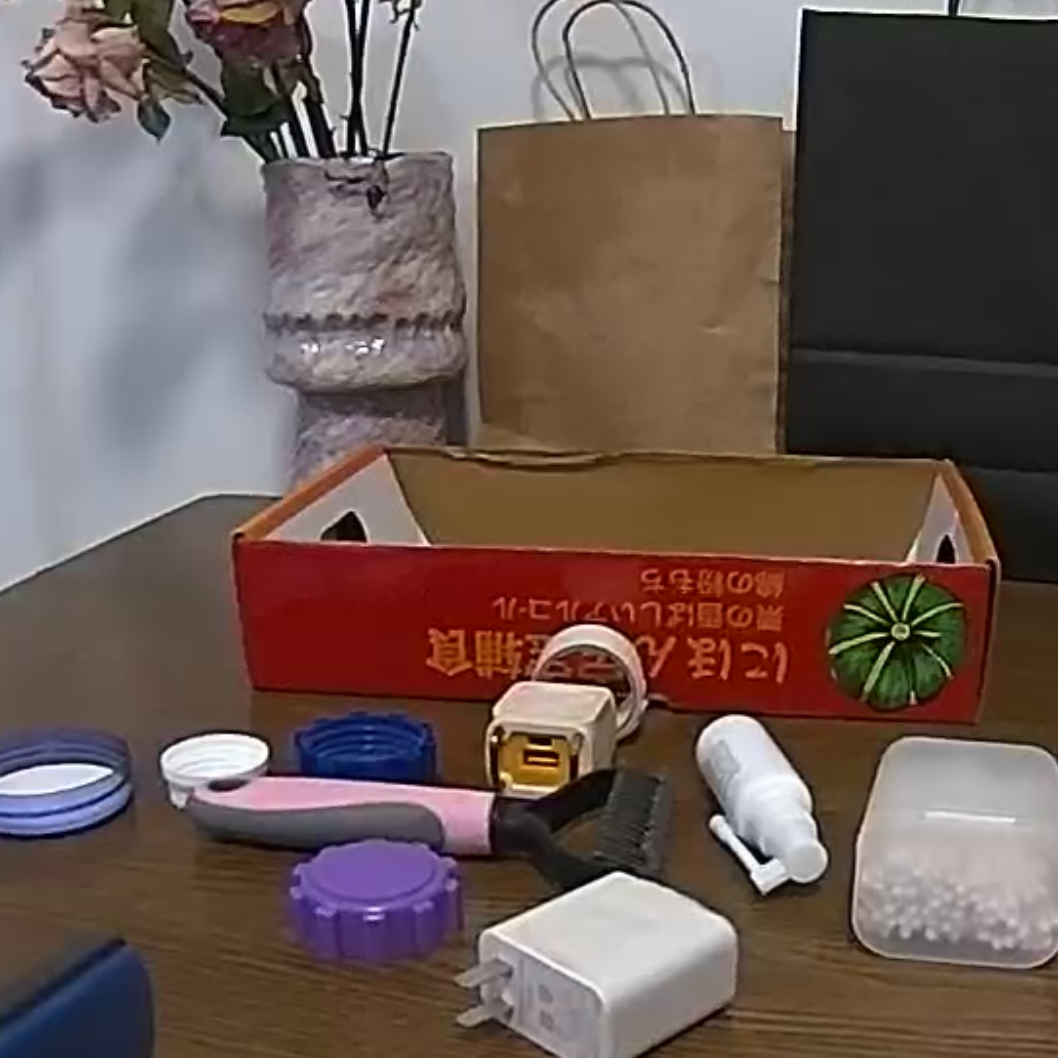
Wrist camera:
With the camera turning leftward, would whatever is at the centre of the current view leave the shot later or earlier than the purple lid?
earlier
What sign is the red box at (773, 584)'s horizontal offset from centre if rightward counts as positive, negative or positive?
positive
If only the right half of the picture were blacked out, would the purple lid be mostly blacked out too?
no
